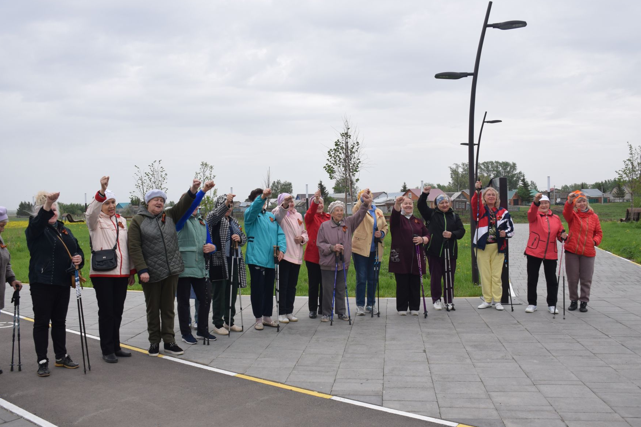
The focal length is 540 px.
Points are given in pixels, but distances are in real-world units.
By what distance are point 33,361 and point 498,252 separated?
7064 millimetres

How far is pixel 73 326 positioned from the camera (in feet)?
28.0

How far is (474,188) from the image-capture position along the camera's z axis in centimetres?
1287

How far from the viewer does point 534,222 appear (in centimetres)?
899

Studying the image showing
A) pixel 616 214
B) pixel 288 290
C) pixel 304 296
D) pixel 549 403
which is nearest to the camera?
pixel 549 403

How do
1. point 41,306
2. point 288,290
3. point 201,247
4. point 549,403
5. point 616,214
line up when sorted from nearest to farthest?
point 549,403
point 41,306
point 201,247
point 288,290
point 616,214

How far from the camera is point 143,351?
22.7ft

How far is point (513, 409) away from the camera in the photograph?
4752 mm

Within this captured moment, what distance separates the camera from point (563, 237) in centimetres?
876

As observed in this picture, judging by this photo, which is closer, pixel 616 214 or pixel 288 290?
pixel 288 290

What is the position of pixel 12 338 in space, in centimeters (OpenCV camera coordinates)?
(-416, 169, 726)

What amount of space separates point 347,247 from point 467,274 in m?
6.03

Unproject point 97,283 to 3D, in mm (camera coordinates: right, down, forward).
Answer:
(-2609, 823, 6283)

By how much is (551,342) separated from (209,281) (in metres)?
4.65

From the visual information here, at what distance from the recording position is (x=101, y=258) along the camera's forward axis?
6158 millimetres

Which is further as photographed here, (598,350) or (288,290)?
(288,290)

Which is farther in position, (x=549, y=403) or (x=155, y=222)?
(x=155, y=222)

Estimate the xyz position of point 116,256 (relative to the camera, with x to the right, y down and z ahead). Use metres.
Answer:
(-2.37, 0.50, 6.24)

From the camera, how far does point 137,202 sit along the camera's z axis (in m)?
33.3

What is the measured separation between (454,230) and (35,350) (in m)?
6.45

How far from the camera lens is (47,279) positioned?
227 inches

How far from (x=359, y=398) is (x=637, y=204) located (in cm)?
4873

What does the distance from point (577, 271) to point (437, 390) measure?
15.8 feet
